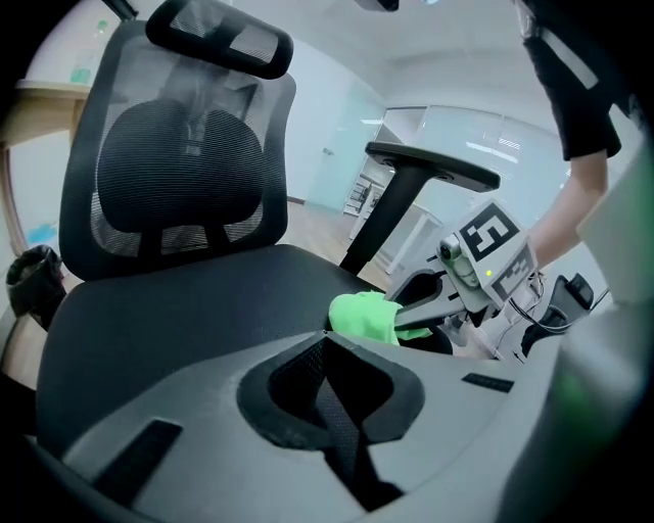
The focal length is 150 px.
Input: Using depth, how far is the cloth at pixel (366, 316) from pixel (402, 225) in metres? Number only.
Output: 2.09
Input: Quick one: the cloth at pixel (366, 316) nearer the lens than the armrest at pixel (433, 170)? Reply YES or NO.
Output: YES
Input: Estimate how far from the lens pixel (266, 267) is. Answer in metres. Number only.
Output: 0.26
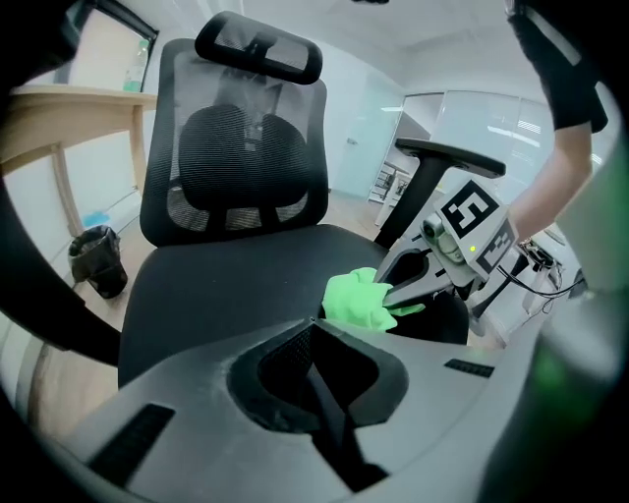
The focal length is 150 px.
Input: Using depth, how far is pixel (213, 170) from the cloth at pixel (355, 301) in metres? Number only.
Output: 0.34
Input: Quick one: pixel (340, 132) nearer the lens than the cloth at pixel (355, 301)? Reply YES or NO.
Output: NO
Input: Estimate how far from the lens pixel (213, 170) is. Answer in metres. Number only.
Output: 0.24
